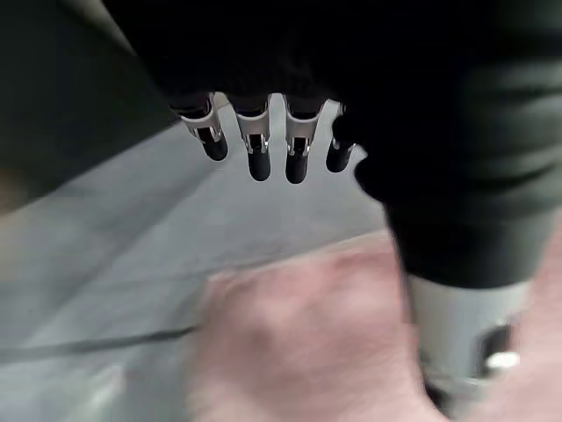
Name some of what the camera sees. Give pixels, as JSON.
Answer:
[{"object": "pink towel", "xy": [307, 344]}]

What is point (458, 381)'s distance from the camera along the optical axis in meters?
0.082

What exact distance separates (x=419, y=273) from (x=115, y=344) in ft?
1.423

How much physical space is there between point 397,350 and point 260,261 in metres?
0.152

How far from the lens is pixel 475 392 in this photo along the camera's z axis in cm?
8.3

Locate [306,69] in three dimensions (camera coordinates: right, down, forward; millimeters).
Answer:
(4, -36, 63)

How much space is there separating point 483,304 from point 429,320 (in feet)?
0.047

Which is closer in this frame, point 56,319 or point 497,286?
point 497,286

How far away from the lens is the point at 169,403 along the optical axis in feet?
1.082

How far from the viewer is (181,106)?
10.8cm

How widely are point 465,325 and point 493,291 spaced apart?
0.012 metres

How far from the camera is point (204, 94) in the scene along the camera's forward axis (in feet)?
0.323

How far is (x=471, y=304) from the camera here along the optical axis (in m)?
0.066

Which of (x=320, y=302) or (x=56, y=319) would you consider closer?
(x=320, y=302)

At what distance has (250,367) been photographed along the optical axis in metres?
0.288

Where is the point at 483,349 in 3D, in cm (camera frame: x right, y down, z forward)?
(5.3, 3.3, 7.4)

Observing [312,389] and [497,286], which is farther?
[312,389]

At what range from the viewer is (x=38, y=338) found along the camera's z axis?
45.9 centimetres
